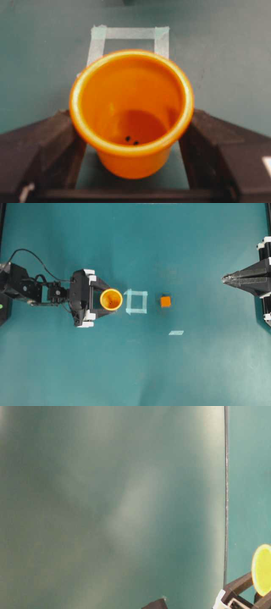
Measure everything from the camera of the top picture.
How far is the cup at x=132, y=106 from where the picture was taken? No need to be exact. Answer: 0.16 meters
Report the point-to-point distance between the point at x=173, y=22 and the point at x=244, y=152. No need to be exact. Answer: 0.17 meters
What's the z-distance of the point at x=173, y=22 from the camera? No need to be exact. Answer: 0.23 meters
What's the additional depth of the point at x=128, y=22 compared with the point at x=132, y=131? No need to be exact. Answer: 0.07 meters
